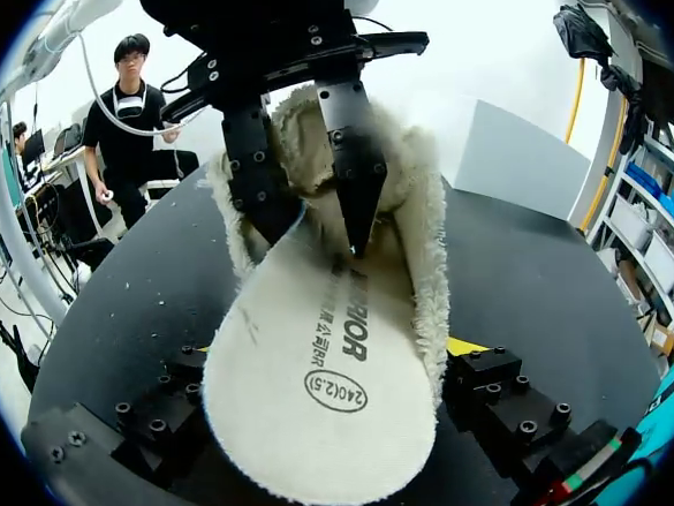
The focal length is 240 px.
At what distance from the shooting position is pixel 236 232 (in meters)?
0.099

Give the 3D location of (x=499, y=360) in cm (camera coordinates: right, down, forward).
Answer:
(5.5, 3.7, 6.3)

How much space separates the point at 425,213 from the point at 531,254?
22.4cm

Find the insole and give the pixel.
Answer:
[320,382]

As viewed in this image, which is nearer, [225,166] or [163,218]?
[225,166]

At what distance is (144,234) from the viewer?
18.2cm

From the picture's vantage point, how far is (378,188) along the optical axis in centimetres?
9.5

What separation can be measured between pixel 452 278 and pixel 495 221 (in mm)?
151

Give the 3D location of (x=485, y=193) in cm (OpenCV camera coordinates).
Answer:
(22.9, -9.3, 31.8)

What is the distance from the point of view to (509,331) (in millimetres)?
134

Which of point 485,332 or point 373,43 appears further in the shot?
point 485,332

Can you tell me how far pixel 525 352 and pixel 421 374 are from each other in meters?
0.117

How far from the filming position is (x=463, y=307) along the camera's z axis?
0.497 ft

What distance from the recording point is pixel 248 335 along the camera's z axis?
64mm

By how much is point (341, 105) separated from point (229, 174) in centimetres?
5.8

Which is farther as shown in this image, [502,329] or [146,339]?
[502,329]

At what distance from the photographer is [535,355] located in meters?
0.117

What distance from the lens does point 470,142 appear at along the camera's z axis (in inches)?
10.77
